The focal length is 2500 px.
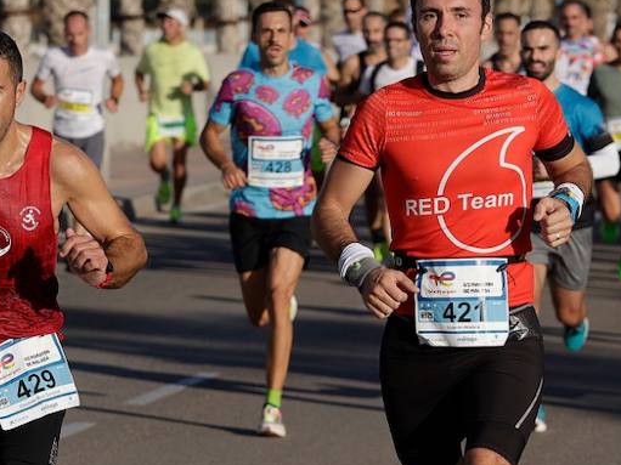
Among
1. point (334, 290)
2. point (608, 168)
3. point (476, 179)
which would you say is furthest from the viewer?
point (334, 290)

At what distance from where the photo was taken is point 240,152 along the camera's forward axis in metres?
11.6

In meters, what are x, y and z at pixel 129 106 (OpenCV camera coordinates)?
(-2.33, -1.63, 32.38)

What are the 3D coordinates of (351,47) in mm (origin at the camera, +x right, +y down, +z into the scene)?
(372, -1663, 22495)

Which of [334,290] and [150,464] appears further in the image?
[334,290]

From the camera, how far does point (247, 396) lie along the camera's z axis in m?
12.0

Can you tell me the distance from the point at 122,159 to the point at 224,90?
19.1 m

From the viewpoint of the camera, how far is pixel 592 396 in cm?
1209

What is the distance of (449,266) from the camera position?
6.03m

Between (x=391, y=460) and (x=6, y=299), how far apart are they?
420cm

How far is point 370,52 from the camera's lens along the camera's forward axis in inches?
735

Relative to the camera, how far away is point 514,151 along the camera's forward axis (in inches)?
241

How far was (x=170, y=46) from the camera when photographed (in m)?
21.2

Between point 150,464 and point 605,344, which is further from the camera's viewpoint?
point 605,344

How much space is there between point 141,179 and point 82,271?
825 inches

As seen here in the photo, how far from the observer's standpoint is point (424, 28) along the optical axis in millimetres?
6003

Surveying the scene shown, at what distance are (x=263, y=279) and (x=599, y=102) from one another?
6462 millimetres

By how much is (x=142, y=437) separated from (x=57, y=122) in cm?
791

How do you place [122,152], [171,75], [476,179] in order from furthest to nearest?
[122,152] > [171,75] > [476,179]

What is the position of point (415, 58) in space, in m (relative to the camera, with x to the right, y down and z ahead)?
(0.75, -1.24, 17.80)

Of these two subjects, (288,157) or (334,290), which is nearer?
(288,157)

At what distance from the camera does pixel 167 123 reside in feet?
69.3

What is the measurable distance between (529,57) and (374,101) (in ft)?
18.0
